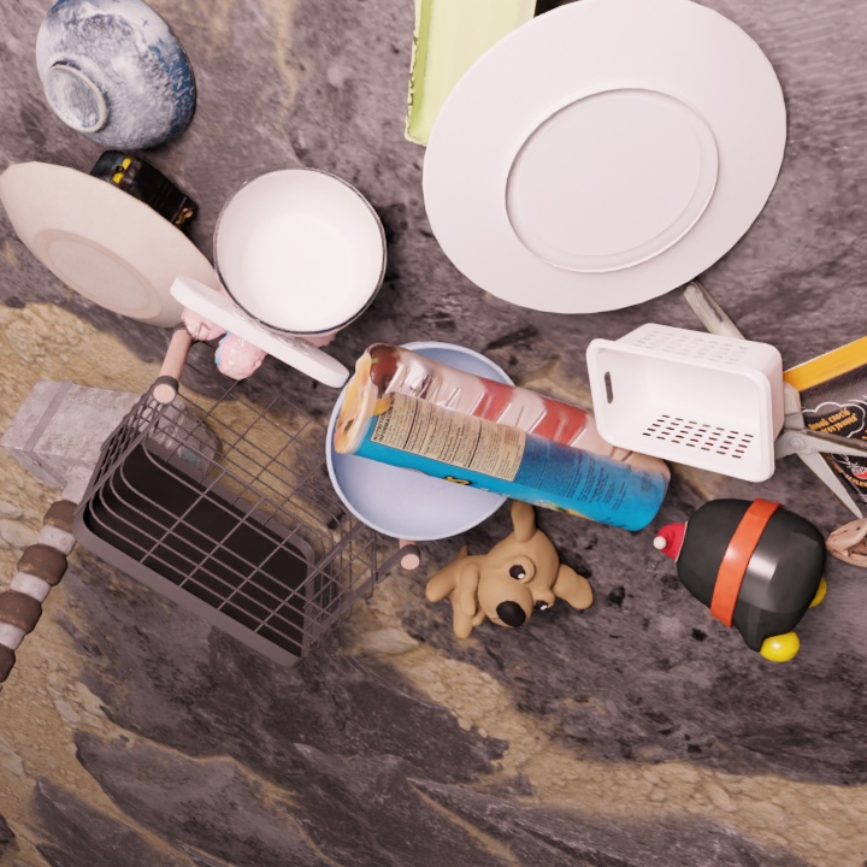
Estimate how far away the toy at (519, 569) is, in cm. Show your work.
Edge pixels: (453, 629), (557, 551)
Real size ≈ 10.9 cm
Size in the image = √((557 - 453)² + (629 - 551)²) = 130 px
Focal length ≈ 1100 px
Depth = focal length · real size / size in the image = 1100 · 10.9 / 130 = 92.2 cm
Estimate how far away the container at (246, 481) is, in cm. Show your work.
Edge pixels: (138, 400), (415, 564)
Real size ≈ 25.3 cm
Size in the image = √((415 - 138)² + (564 - 400)²) = 322 px
Depth = focal length · real size / size in the image = 1100 · 25.3 / 322 = 86.4 cm
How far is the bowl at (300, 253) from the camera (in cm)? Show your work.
Edge pixels: (213, 253), (387, 253)
Real size ≈ 12.0 cm
Size in the image = 387 - 213 = 174 px
Depth = focal length · real size / size in the image = 1100 · 12.0 / 174 = 75.9 cm
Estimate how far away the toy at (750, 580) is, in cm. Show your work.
Edge pixels: (659, 529), (799, 646)
Real size ≈ 13.3 cm
Size in the image = √((799 - 659)² + (646 - 529)²) = 182 px
Depth = focal length · real size / size in the image = 1100 · 13.3 / 182 = 80.4 cm
